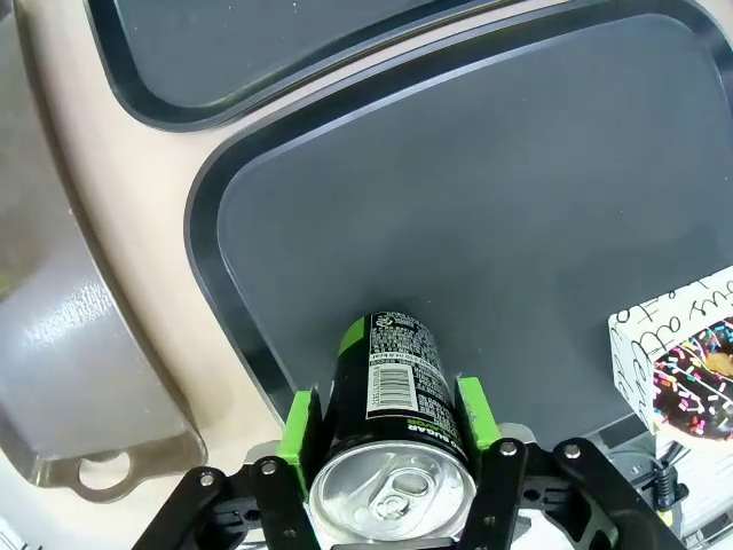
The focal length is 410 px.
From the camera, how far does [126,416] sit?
26.3 cm

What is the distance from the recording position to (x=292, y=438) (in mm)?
111

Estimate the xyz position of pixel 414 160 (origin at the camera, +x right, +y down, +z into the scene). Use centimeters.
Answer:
(1.9, -6.5, 19.3)

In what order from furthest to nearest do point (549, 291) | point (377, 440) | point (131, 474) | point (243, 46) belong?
point (131, 474) → point (549, 291) → point (243, 46) → point (377, 440)

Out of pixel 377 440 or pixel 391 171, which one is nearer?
pixel 377 440

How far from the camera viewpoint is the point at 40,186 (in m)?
0.203

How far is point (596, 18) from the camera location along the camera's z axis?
158 millimetres

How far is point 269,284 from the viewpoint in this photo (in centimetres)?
21.9

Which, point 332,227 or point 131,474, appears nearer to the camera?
point 332,227

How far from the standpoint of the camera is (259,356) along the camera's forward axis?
0.230 m

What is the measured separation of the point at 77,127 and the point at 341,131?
0.548 feet

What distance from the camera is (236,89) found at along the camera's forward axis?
183 mm

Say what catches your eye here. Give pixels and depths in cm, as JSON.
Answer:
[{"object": "tray", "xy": [515, 217], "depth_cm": 20.0}, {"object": "can", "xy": [395, 384], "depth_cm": 13.6}]

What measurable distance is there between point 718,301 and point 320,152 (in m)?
0.236

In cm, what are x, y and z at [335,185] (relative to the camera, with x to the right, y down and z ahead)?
(-1.9, -5.5, 19.9)

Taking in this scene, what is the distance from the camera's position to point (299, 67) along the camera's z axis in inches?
7.03

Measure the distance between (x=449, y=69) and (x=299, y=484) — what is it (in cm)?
18.4

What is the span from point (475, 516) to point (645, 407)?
16.8 cm
